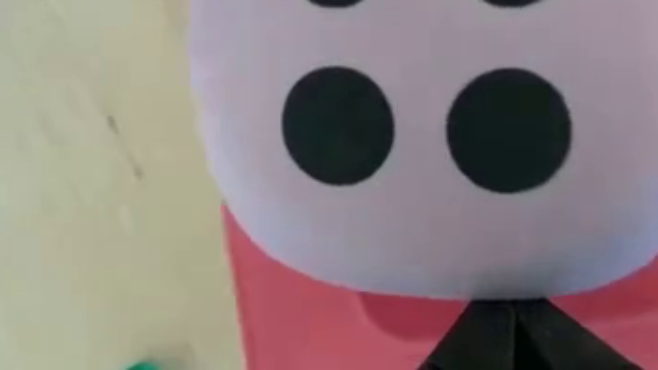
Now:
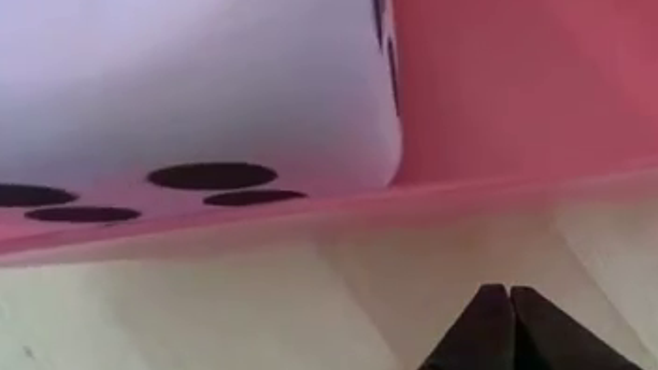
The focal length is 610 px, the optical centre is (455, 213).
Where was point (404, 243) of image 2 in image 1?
out of view
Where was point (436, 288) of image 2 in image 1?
out of view
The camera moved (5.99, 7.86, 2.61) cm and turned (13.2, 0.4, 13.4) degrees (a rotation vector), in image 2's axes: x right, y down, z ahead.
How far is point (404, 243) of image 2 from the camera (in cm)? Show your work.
In image 1: out of view, so can't triangulate
Depth by eye ≈ 14.4 cm
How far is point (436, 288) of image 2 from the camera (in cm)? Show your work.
In image 1: out of view, so can't triangulate
Depth by eye ≈ 14.3 cm
